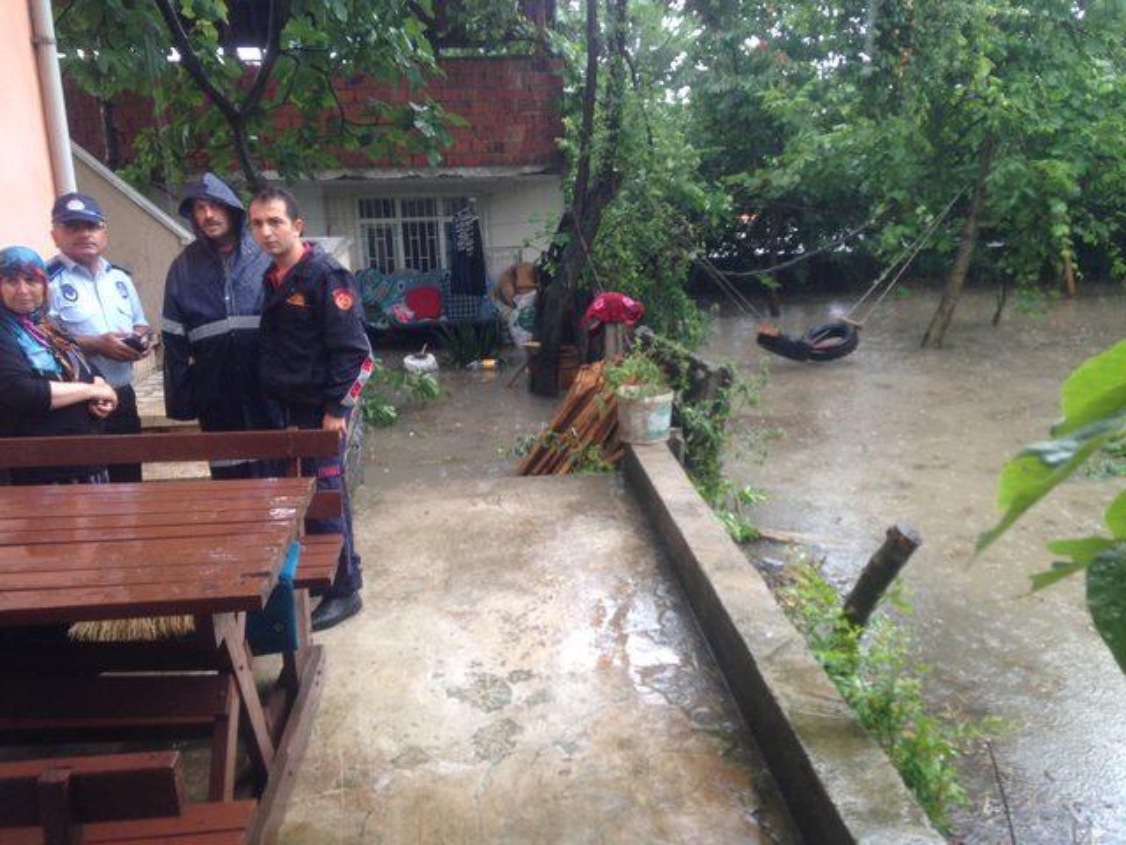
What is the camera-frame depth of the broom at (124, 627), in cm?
254.1
